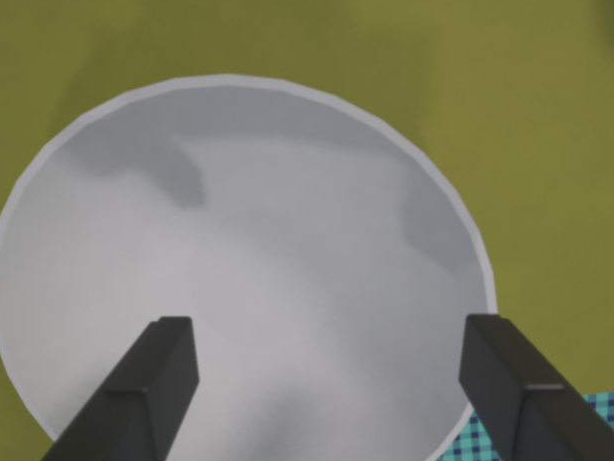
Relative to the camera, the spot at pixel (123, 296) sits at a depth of one hundred seventy-six millimetres.
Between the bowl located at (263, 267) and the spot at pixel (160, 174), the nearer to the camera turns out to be the spot at pixel (160, 174).
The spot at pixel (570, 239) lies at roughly one hundred seventy-eight millimetres from the camera.
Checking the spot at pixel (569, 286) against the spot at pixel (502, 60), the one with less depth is the spot at pixel (502, 60).
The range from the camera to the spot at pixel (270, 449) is one hundred eighty-two millimetres.
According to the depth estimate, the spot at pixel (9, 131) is one hundred seventy-three millimetres from the camera.
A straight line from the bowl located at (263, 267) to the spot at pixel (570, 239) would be one hundred forty-seven millimetres long.
